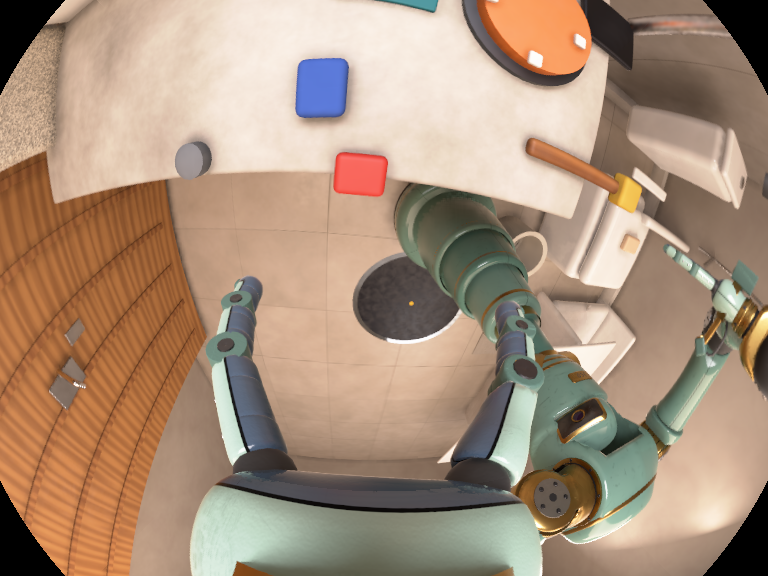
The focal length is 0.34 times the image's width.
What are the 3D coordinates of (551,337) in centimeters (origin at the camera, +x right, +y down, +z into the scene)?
(104.2, 30.8, 135.9)

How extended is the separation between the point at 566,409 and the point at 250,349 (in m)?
0.448

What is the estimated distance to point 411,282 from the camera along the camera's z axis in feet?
4.732

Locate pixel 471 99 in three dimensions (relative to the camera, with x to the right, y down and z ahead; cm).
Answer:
(10.2, -22.0, 23.5)

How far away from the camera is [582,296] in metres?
1.612

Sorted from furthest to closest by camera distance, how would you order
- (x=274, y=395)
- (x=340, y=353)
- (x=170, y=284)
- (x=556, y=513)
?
(x=274, y=395)
(x=340, y=353)
(x=170, y=284)
(x=556, y=513)

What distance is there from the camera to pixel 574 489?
0.187 metres

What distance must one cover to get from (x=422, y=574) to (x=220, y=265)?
160.1 centimetres

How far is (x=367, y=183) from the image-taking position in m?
0.276

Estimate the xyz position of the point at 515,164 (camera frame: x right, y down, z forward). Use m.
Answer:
(0.172, -0.161, 0.282)

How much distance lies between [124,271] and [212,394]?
68.15 inches

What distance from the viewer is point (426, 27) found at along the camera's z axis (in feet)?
0.595

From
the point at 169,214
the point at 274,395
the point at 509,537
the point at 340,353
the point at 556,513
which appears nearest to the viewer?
the point at 509,537

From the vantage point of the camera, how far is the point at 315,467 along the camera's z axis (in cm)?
296.1

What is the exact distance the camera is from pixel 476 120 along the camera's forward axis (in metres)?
0.250

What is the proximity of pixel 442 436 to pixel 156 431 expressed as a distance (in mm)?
2956

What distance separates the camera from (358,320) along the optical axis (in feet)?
5.189

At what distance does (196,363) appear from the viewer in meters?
1.747

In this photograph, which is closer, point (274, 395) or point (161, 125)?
point (161, 125)

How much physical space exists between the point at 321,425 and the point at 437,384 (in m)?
1.338

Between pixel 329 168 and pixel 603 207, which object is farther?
pixel 603 207

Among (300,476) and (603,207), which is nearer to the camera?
(300,476)

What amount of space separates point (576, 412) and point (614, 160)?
1.656 metres
